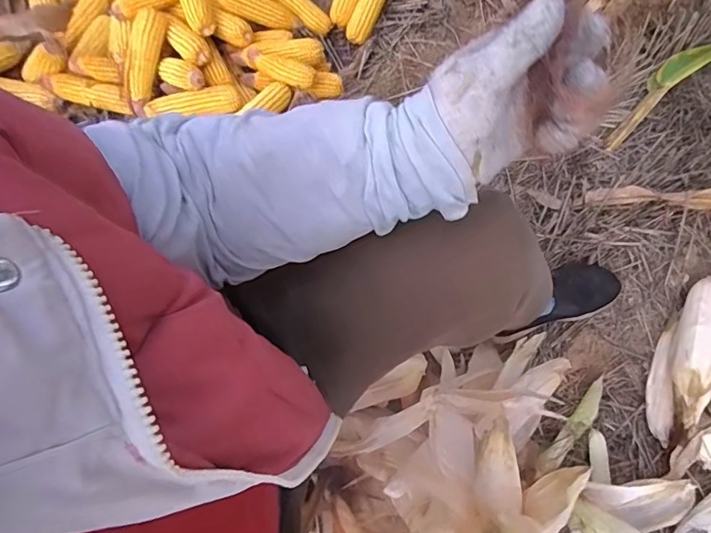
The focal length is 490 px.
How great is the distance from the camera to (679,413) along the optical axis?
2.278 ft

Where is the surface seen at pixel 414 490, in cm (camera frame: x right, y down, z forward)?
(8.5, 30.5, 66.3)

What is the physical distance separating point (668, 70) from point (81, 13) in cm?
123.7

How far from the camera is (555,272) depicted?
0.84 metres

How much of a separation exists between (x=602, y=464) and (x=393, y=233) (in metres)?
0.60

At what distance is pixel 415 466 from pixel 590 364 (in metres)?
0.36

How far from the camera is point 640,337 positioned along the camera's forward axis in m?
0.80

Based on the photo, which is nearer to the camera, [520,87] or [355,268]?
[520,87]

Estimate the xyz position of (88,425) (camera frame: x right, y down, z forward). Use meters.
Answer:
(-0.082, 0.050, 0.170)

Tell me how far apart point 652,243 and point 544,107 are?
2.103ft

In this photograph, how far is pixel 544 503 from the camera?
0.54 metres

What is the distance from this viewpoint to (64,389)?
166mm

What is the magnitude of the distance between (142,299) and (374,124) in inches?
7.12

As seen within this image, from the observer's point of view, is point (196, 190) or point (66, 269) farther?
point (196, 190)

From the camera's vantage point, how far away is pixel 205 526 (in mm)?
294

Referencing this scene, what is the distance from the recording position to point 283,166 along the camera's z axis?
0.34 m

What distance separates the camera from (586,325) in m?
0.81

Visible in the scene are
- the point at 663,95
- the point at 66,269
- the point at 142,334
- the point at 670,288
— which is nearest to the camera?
the point at 66,269

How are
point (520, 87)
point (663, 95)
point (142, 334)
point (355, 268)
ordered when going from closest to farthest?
point (142, 334), point (520, 87), point (355, 268), point (663, 95)

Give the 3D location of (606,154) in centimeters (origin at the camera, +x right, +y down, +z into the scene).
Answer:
(51.2, -22.8, 92.2)

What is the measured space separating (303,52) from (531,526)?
95.6 cm

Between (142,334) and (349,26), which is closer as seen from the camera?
(142,334)

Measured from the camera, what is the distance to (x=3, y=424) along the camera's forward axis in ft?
0.52
